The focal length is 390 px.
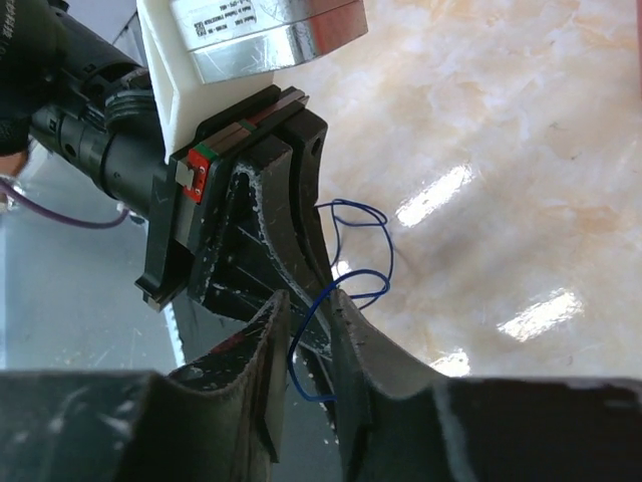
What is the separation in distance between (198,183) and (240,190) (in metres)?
0.015

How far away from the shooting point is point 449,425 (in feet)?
0.103

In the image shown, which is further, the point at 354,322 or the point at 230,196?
the point at 230,196

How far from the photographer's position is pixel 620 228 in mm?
197

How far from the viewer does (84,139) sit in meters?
0.160

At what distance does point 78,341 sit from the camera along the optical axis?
0.459m

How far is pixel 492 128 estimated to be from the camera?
245 millimetres

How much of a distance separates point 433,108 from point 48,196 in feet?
1.965

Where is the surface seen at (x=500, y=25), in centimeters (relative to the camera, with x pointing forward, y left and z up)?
(25.7, -11.8, 14.4)

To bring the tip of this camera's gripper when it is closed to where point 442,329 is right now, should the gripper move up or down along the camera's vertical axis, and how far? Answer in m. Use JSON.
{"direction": "down", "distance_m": 0.031}

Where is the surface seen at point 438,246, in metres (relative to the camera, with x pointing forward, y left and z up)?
(0.248, -0.075, -0.001)

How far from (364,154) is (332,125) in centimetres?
4.4

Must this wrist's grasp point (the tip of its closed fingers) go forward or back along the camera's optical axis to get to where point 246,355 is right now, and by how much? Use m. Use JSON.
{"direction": "back", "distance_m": 0.064}

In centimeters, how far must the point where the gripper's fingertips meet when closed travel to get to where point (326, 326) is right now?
4.3

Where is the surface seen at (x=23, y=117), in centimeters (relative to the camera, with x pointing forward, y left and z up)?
(15.6, 11.9, 5.1)

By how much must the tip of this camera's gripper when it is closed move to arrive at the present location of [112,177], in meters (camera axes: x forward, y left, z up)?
(0.014, 0.083, 0.048)

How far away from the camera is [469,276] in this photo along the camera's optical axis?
9.21 inches

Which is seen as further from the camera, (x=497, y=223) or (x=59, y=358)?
(x=59, y=358)

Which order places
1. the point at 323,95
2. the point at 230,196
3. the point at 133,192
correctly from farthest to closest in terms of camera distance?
the point at 323,95
the point at 133,192
the point at 230,196

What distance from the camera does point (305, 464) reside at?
26.3cm

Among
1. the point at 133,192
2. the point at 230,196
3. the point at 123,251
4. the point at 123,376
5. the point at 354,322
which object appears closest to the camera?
the point at 123,376

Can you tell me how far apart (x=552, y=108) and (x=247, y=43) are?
0.665 feet

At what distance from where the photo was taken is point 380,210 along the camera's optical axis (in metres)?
0.277

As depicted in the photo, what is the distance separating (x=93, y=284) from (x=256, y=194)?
0.422 metres

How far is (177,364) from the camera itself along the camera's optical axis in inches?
13.94

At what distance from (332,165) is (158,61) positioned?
0.209 m
